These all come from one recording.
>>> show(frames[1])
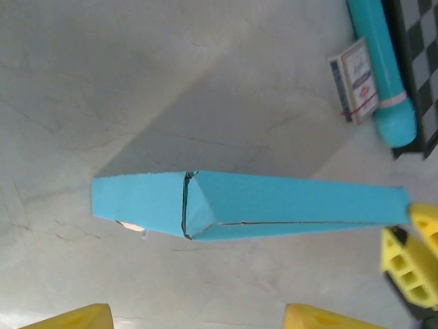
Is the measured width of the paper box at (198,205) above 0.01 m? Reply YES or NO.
YES
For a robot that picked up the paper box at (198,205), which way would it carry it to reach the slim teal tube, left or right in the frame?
Right
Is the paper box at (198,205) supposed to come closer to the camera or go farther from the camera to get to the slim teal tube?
Farther
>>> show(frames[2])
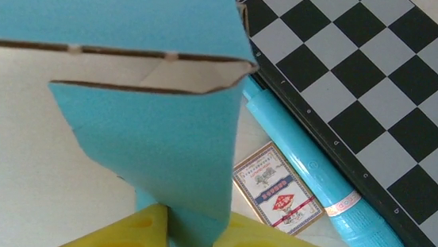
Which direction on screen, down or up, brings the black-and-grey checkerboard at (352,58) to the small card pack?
Down
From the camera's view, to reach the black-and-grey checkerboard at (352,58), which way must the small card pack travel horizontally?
Right
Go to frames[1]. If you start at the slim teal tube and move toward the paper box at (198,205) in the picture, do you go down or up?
Down
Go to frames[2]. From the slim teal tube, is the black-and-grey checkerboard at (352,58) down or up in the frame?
Up
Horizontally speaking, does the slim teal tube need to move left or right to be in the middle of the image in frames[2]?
Left
